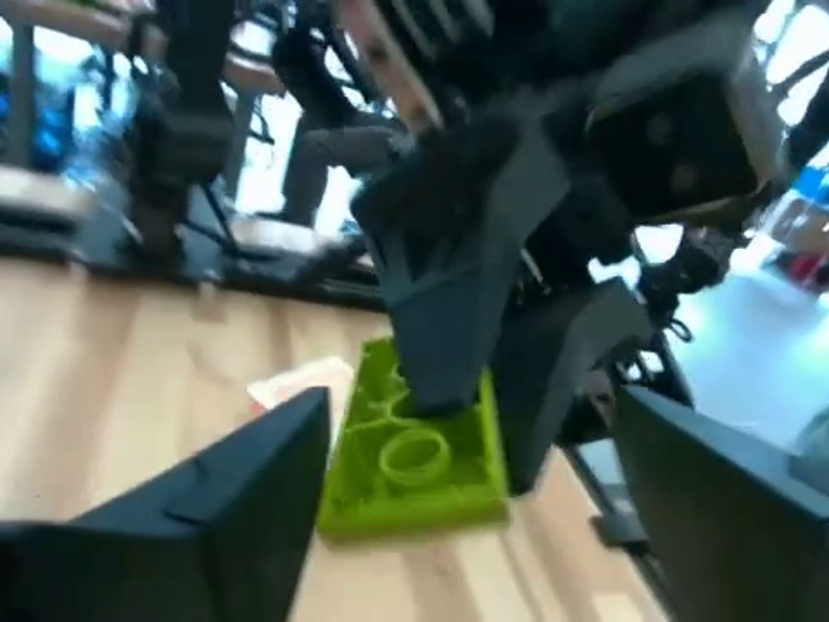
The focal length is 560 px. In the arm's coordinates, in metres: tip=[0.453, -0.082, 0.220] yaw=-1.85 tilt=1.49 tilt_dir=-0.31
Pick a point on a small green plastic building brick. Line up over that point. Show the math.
Small green plastic building brick: pixel (417, 477)
Where the gripper would land: (482, 413)
Offset right in the image ~ -0.010 m
Offset up in the image ~ -0.014 m
Image right, in the arm's axes = (cos(yaw), sin(yaw)) = (cos(-1.85), sin(-1.85)) = (-0.276, -0.961)
Image up, in the arm's axes = (-sin(yaw), cos(yaw)) = (0.961, -0.276)
Move = offset right * image right + offset up * image up = -0.010 * (-0.276, -0.961) + (-0.014) * (0.961, -0.276) = (-0.011, 0.013) m
New position = tip + move = (0.453, -0.082) + (-0.011, 0.013) = (0.442, -0.069) m
Length of the move = sqrt((-0.011)**2 + 0.013**2) = 0.017 m
Already lined up (within 0.02 m)? 0.017 < 0.02, so yes
